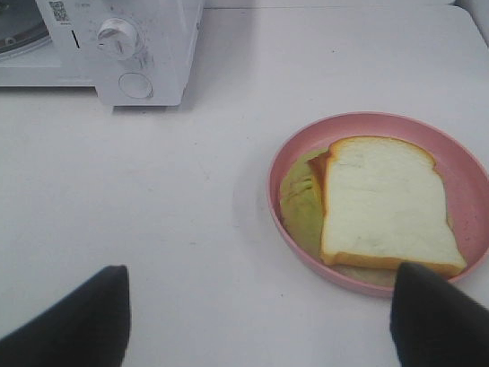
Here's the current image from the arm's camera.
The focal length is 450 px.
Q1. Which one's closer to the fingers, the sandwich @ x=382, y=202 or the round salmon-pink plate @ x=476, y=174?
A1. The sandwich

